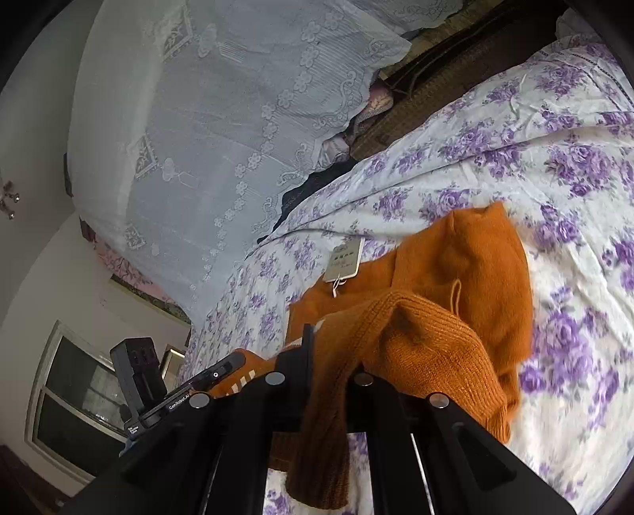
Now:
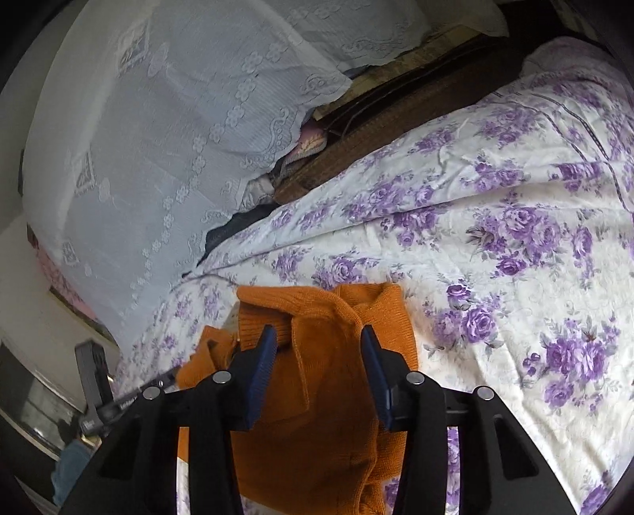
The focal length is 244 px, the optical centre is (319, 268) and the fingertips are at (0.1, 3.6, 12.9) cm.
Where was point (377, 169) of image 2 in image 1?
[459, 117]
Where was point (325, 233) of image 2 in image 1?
[425, 173]
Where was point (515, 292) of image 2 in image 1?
[587, 208]
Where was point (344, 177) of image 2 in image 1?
[429, 126]
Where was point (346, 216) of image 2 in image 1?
[443, 156]
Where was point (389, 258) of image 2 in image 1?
[486, 188]
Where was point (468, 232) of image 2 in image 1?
[545, 164]
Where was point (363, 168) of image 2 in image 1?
[445, 118]
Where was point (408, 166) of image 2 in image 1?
[486, 114]
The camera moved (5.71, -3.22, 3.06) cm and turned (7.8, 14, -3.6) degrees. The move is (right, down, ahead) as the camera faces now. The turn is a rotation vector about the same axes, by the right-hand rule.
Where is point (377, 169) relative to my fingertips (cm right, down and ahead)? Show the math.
Same point in image 1: (459, 117)
Lens distortion: too large to triangulate
Estimated depth ≈ 24.6 cm
Right of the camera ≈ 6.4 cm
Down from the camera ≈ -10.9 cm
Offset = (right, down, depth) - fingertips = (6.4, -10.9, 24.6) - (0.1, 3.6, 12.9) = (6.3, -14.5, 11.7) cm
Between the fingers? no
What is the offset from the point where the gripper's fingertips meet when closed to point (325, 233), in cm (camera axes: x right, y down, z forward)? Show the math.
Same point in image 1: (425, 173)
Lens distortion: too large to triangulate
Estimated depth ≈ 25.8 cm
Right of the camera = (x - centre x) × depth / focal length = (325 - 319) × 25.8 / 244 = 0.6 cm
Down from the camera = (y - centre y) × depth / focal length = (233 - 268) × 25.8 / 244 = -3.7 cm
Offset = (right, down, depth) - fingertips = (0.6, -3.7, 25.8) - (0.1, 3.6, 12.9) = (0.5, -7.3, 12.9) cm
Between the fingers? no
